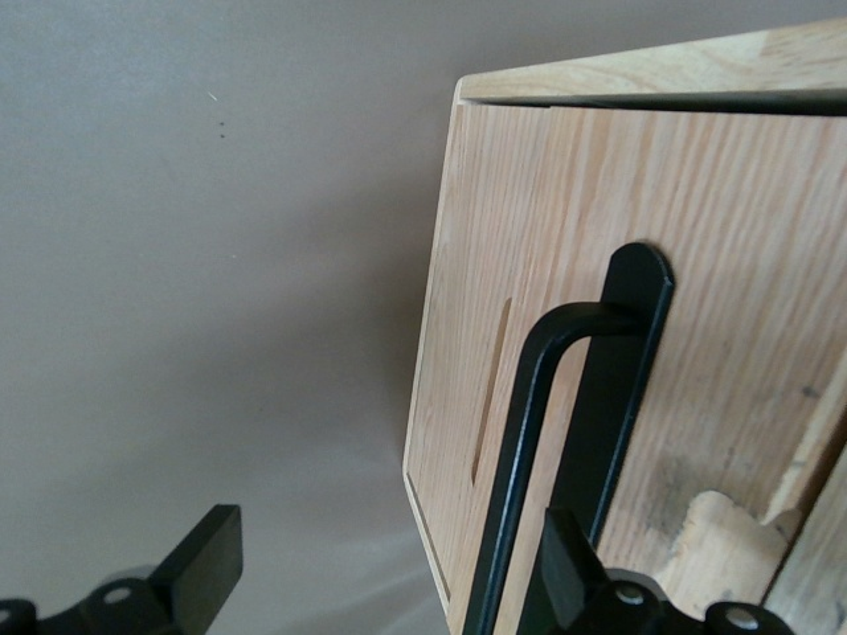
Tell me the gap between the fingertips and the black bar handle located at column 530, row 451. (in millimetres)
46

